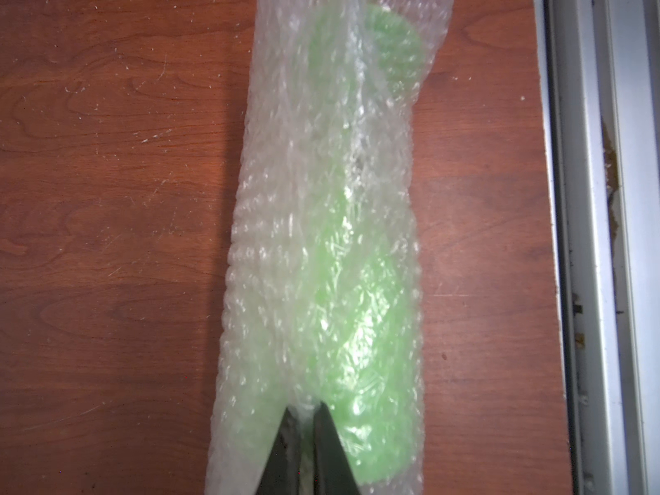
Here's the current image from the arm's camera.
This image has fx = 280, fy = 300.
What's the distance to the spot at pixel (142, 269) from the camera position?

17.9 centimetres

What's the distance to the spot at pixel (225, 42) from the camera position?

19.2 centimetres

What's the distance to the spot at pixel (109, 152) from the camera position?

18.7 centimetres

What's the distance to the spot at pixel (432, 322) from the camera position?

17.4 centimetres

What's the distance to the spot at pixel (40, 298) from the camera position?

17.9 centimetres

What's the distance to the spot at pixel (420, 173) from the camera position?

18.2 centimetres

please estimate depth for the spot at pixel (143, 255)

18.0 centimetres

